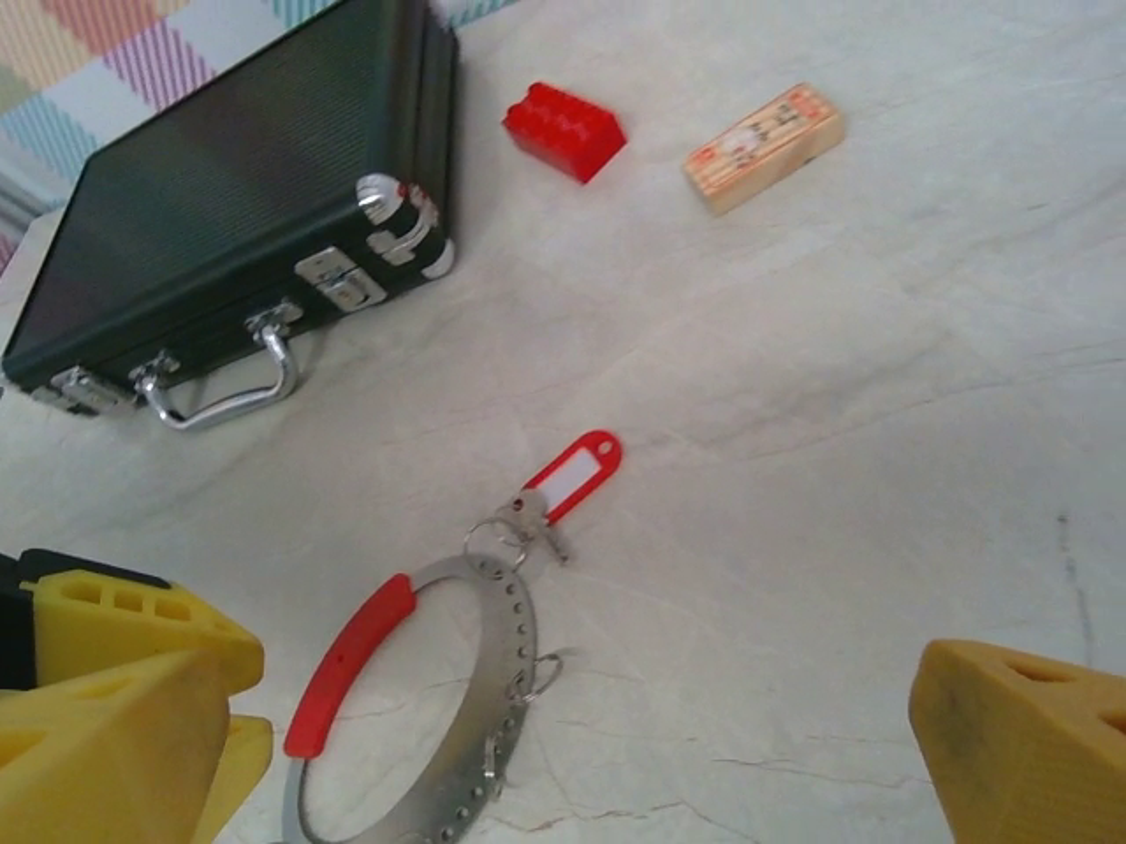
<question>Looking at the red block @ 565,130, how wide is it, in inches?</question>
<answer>Probably around 1.3 inches.</answer>
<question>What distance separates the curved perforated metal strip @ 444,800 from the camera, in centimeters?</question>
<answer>23.7 centimeters.</answer>
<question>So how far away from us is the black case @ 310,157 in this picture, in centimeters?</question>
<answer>The black case @ 310,157 sits about 34.8 centimeters away.</answer>
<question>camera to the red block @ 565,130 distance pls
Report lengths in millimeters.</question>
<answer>339 millimeters or so.</answer>
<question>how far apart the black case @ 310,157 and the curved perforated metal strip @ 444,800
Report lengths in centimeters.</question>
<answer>Roughly 30.0 centimeters.</answer>
